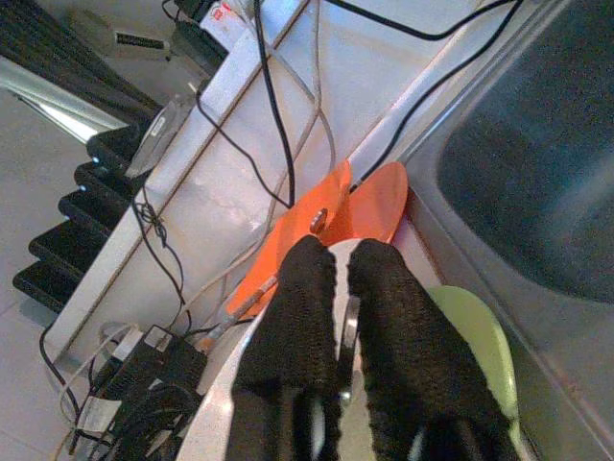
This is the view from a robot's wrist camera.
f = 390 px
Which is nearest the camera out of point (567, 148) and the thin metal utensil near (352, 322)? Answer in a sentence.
Of the thin metal utensil near (352, 322) and point (567, 148), the one nearer the lens is the thin metal utensil near (352, 322).
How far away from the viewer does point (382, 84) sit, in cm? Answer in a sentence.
Looking through the camera, point (382, 84) is about 48.3 cm away.
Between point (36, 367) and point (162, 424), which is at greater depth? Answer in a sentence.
Depth comparison of point (36, 367) and point (162, 424): the farther is point (36, 367).
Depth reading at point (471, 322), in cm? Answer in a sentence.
The depth of point (471, 322) is 16.2 cm.
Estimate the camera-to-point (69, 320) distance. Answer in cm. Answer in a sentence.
Point (69, 320) is at a depth of 63.8 cm.
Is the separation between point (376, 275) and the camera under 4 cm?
no
